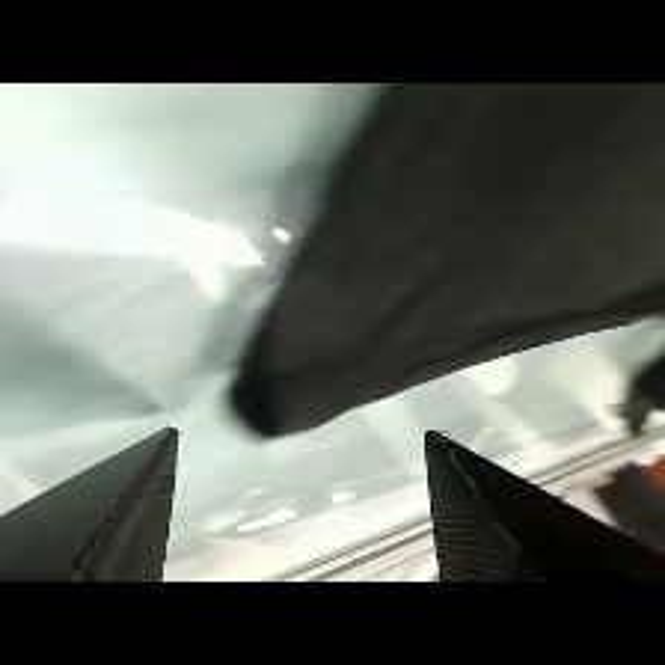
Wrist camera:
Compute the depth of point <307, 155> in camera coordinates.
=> 5.6 in
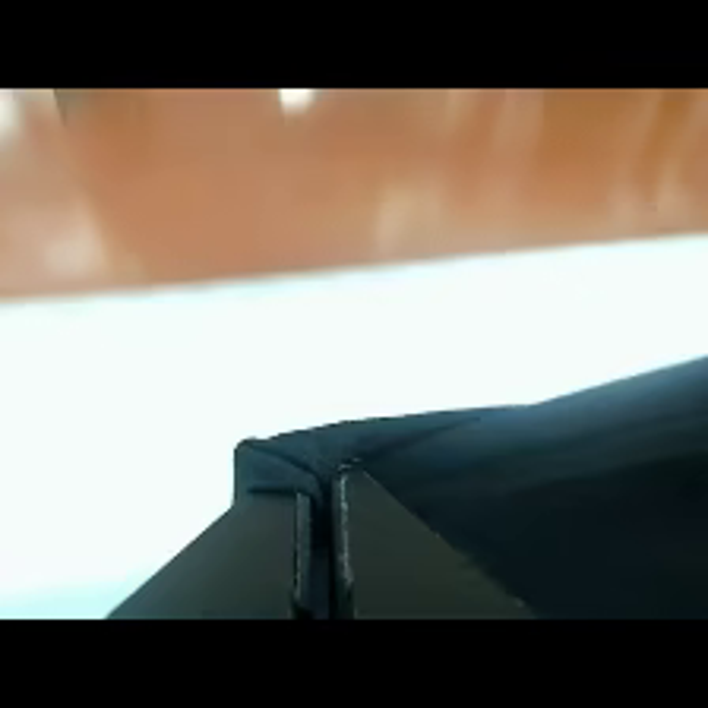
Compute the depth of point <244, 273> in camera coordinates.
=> 35.0 in
